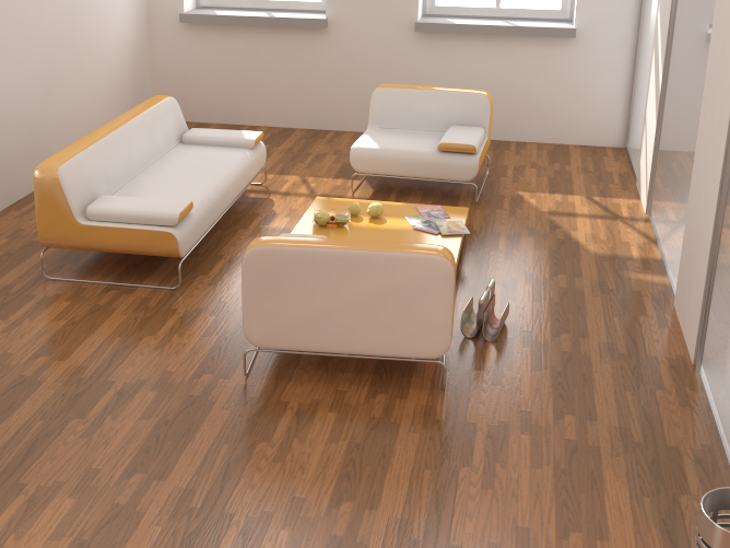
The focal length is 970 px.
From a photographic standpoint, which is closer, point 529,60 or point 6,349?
point 6,349

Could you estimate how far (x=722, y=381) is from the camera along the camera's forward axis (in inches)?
160

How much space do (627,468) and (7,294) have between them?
3.29 m

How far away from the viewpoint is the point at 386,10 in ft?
27.0

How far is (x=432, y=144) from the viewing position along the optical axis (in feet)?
22.6

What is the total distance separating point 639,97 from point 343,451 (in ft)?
16.0

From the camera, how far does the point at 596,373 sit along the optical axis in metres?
4.52

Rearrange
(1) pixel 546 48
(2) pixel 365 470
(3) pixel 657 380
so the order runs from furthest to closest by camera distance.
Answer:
1. (1) pixel 546 48
2. (3) pixel 657 380
3. (2) pixel 365 470

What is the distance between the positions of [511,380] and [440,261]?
0.74m

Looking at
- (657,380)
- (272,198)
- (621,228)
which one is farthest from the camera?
(272,198)

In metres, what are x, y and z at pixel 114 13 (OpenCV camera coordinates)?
(-2.09, -2.17, 7.89)

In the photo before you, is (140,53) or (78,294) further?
(140,53)

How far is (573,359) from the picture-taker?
4651mm

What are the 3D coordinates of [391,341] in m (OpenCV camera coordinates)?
(0.11, 0.29, 4.22)

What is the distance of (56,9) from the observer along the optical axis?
22.7 ft

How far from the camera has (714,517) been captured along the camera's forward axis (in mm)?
2956

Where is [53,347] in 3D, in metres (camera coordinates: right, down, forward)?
(-1.50, 0.35, 4.61)

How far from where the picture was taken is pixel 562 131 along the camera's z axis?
8367 millimetres

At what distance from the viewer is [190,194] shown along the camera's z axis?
5.70 meters

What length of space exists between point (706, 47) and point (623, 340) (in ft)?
5.08

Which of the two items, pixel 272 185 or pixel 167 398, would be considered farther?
pixel 272 185

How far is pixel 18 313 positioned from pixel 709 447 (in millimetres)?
3347

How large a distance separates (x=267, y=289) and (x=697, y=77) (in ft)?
8.59
